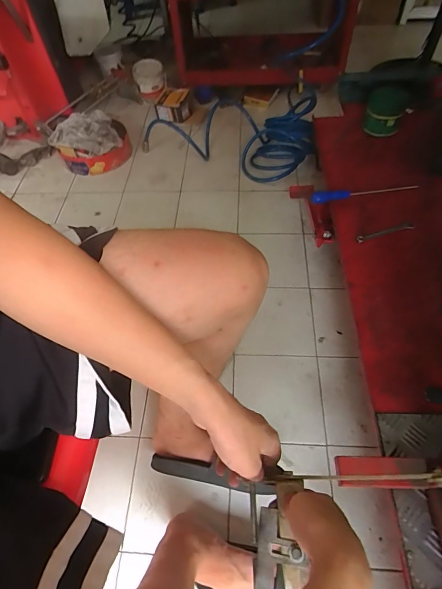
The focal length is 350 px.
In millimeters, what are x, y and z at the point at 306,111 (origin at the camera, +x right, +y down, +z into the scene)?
(280, -603, 1138)

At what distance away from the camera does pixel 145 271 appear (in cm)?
34.2

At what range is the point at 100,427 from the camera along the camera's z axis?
37.7 cm

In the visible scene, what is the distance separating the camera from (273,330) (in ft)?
2.816

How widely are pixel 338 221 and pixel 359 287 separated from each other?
19.4cm

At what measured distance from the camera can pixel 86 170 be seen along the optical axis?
122.9cm

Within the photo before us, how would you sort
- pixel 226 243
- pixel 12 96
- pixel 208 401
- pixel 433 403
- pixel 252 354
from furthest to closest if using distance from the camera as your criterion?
1. pixel 12 96
2. pixel 252 354
3. pixel 433 403
4. pixel 226 243
5. pixel 208 401

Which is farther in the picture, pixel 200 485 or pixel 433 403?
pixel 200 485

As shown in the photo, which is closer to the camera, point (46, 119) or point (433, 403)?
point (433, 403)

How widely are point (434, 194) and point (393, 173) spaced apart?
132 mm

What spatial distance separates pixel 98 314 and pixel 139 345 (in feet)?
0.145

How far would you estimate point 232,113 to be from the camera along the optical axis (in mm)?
1333

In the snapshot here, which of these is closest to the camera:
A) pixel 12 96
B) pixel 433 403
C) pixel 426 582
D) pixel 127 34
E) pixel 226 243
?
pixel 226 243

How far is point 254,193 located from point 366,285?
56.0cm

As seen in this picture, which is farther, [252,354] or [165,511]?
[252,354]

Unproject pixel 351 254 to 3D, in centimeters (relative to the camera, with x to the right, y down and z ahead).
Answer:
(28.6, -8.7, 75.7)

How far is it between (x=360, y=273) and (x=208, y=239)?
1.556 feet

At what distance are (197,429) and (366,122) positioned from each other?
0.872 metres

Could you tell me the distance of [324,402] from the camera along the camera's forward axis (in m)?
0.758

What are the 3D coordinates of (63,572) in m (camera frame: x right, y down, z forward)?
(-0.137, 0.241, 0.300)

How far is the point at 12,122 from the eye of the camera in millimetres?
1282

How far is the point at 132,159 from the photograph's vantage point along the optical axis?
4.222 feet

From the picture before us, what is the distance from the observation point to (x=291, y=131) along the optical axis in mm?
1120
